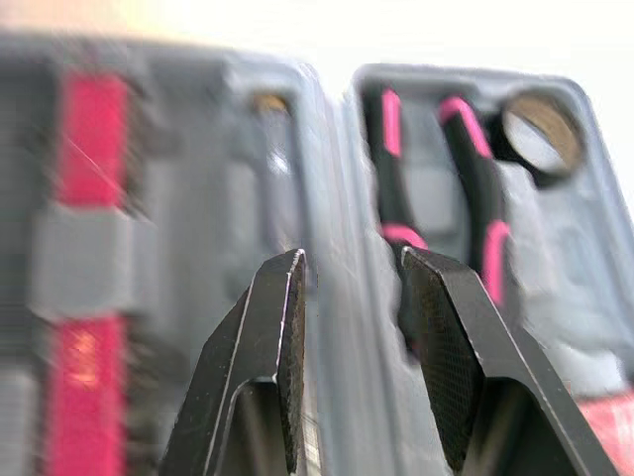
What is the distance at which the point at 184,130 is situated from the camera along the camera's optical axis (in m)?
0.13

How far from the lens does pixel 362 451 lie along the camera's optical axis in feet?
0.36

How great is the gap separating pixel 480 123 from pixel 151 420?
158 mm

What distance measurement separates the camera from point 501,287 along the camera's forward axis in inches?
5.23

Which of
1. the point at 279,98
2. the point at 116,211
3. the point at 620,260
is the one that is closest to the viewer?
the point at 116,211

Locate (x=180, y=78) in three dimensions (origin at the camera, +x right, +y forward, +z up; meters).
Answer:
(-0.046, 0.130, 0.054)

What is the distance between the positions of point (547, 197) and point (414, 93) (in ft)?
0.23

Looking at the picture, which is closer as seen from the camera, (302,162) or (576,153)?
(302,162)

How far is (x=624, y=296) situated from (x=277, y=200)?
0.14 meters

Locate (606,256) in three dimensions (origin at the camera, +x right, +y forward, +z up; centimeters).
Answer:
(11.9, 15.6, -0.8)

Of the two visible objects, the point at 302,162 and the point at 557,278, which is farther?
the point at 557,278

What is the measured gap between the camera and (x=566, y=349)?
0.464 ft

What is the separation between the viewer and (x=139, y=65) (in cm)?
12.4

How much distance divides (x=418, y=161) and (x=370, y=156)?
0.02m

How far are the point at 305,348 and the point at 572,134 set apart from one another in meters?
0.15

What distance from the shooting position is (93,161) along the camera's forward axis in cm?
11.2

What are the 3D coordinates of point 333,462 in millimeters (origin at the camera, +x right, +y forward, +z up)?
(5, 109, -64)

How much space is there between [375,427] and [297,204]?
0.07 m

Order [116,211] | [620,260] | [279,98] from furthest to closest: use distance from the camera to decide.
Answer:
1. [620,260]
2. [279,98]
3. [116,211]

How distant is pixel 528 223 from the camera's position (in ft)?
0.50

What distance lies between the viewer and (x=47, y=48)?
118 mm

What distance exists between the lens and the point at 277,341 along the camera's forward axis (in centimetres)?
6.2

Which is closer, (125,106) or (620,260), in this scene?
(125,106)
